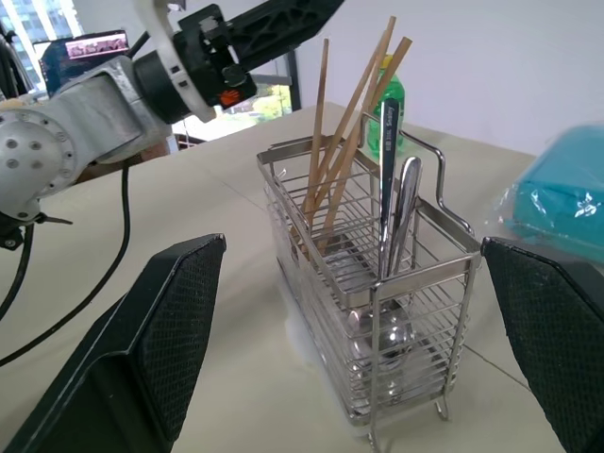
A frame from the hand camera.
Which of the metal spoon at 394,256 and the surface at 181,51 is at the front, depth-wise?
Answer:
The surface at 181,51
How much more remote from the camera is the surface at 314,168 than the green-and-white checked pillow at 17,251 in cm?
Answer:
Green-and-white checked pillow not found
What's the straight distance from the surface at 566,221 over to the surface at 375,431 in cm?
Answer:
26.8 centimetres
